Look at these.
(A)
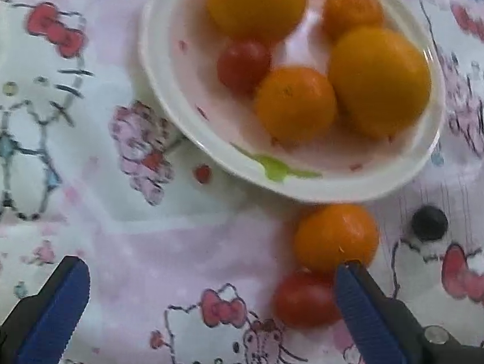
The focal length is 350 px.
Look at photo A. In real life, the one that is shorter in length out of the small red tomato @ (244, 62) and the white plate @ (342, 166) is the small red tomato.
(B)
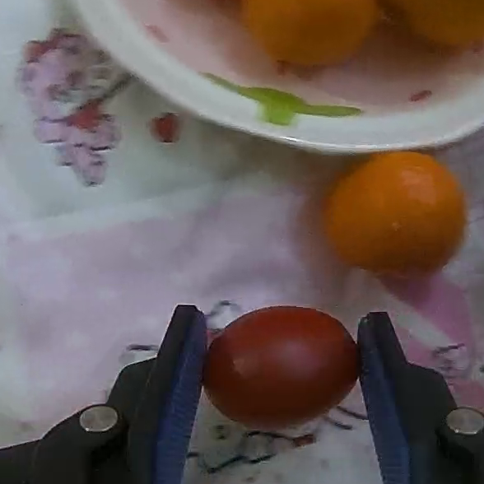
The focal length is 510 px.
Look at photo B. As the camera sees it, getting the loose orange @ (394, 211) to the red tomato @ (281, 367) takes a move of 31mm left, 34mm down and 30mm back.
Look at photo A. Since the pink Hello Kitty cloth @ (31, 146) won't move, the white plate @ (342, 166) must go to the left in the image to meet it.
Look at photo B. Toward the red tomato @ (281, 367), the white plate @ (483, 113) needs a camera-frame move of 66mm left, 65mm down and 47mm back.
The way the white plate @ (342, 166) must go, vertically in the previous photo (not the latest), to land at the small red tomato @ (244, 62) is up.
